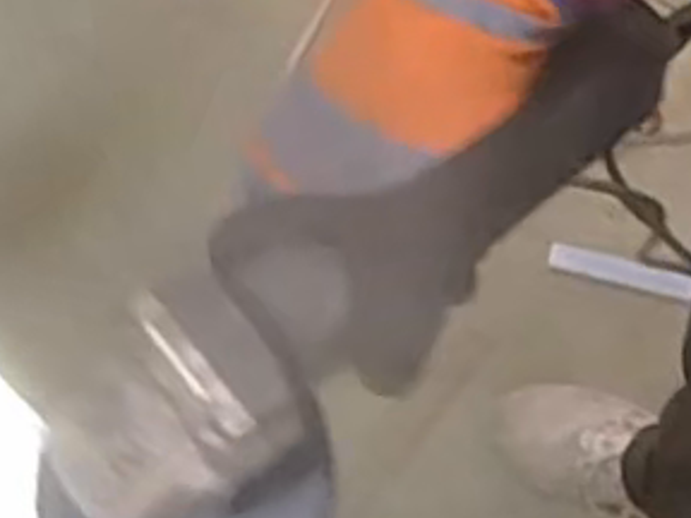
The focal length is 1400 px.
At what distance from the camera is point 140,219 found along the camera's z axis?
4.777 feet

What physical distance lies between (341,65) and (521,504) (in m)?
1.01

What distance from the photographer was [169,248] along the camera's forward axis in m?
1.44

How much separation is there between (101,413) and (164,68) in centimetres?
109.3

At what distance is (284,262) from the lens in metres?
0.49

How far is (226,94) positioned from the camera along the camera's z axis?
1.52m

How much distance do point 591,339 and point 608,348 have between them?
19mm

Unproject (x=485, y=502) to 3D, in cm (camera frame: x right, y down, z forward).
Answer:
(13.7, 23.9, 139.7)

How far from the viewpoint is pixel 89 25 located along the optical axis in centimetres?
155.4

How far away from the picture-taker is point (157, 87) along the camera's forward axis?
153.0 cm

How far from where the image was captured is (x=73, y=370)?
4.240 feet

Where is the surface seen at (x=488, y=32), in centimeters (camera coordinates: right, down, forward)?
(4.6, -7.3, 44.9)

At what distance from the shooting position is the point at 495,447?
140.3cm

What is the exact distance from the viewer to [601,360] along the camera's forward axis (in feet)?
4.71

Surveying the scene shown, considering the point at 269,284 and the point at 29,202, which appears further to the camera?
the point at 29,202

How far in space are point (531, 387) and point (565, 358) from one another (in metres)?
0.05

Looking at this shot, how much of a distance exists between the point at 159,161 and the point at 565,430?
505mm

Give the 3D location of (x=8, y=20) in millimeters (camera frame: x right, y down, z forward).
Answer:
(-380, -269, 1545)

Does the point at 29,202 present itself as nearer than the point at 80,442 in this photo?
No

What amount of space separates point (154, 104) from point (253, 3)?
0.16 m
